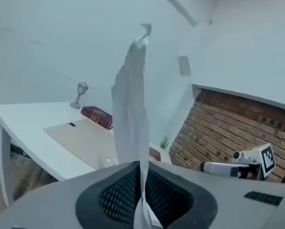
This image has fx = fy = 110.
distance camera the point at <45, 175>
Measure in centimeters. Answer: ~79.7 centimetres.
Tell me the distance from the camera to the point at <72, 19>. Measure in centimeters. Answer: ~63.2 centimetres.
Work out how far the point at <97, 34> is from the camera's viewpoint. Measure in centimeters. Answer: ~76.1 centimetres.
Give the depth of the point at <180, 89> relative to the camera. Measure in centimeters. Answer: ~119.3 centimetres.
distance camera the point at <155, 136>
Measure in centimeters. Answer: ~130.9 centimetres.
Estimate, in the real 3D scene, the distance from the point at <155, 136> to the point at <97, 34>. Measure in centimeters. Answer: ~115.4 centimetres.
